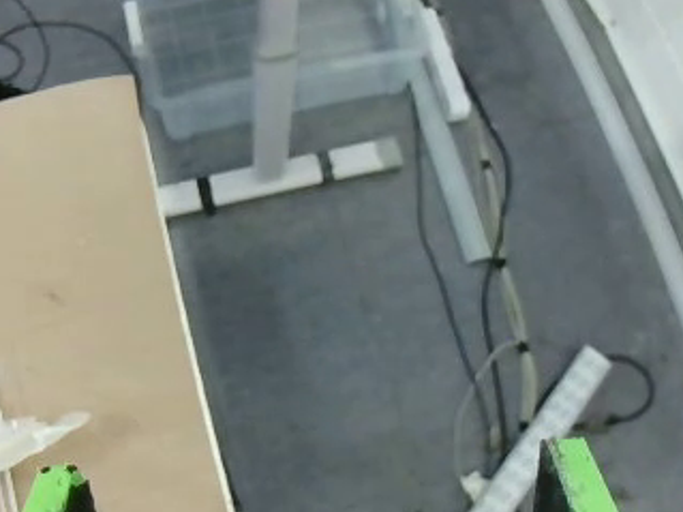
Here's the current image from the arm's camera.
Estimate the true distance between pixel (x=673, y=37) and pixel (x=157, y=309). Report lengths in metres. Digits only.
1.27
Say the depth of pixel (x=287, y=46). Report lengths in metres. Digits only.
1.02
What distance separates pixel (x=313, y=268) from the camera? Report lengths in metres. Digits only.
1.41
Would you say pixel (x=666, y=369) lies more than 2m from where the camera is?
no
